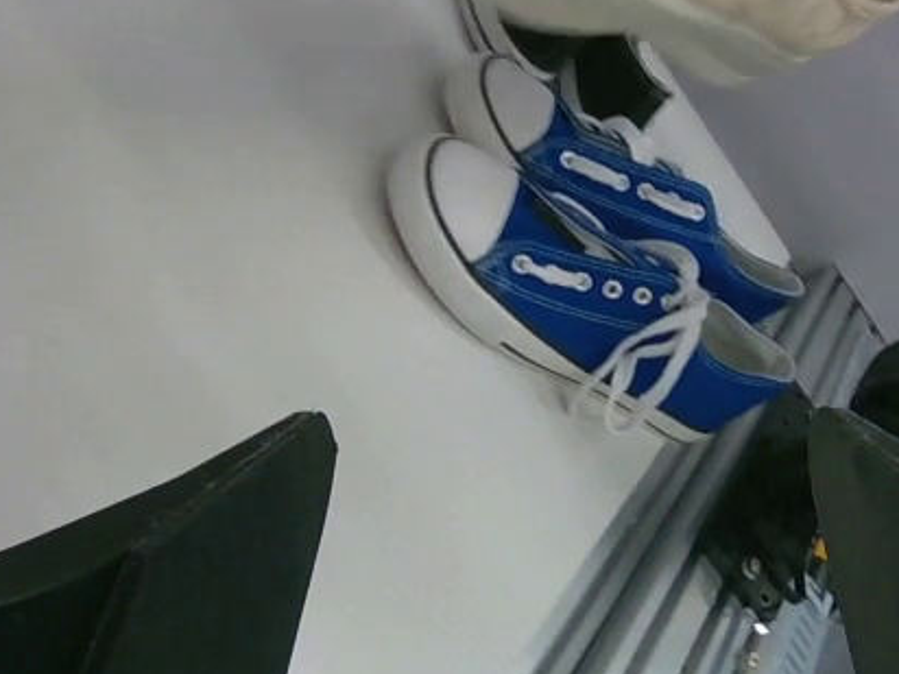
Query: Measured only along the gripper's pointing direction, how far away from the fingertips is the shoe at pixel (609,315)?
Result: I'd say 21.0 cm.
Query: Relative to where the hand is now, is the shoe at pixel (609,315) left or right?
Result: I'm going with right.
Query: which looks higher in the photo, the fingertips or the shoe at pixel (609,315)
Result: The shoe at pixel (609,315) is higher in the photo.
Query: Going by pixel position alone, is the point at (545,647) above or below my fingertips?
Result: The point at (545,647) appears below the fingertips in the photo.
